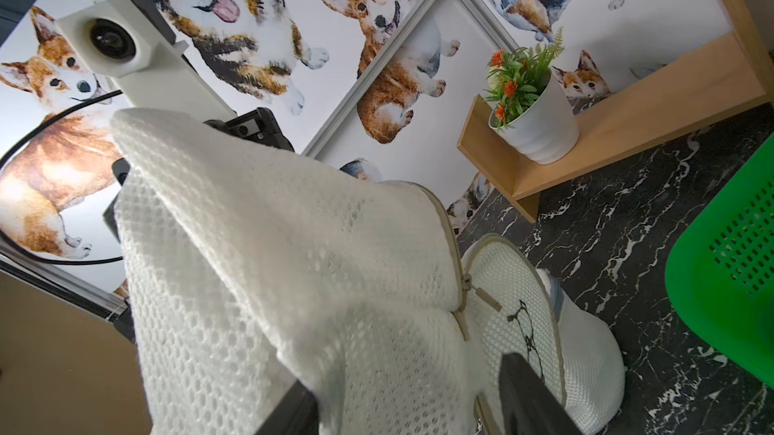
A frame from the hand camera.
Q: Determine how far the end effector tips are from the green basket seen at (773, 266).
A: ~0.39 m
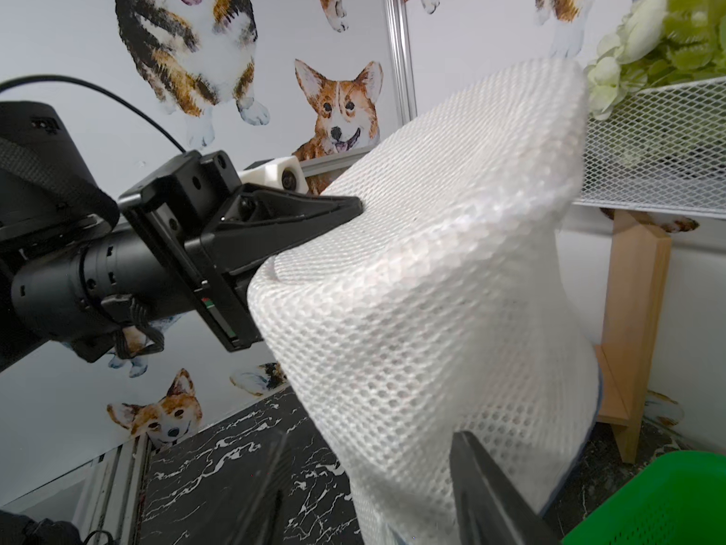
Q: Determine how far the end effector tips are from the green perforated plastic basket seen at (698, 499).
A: ~0.44 m
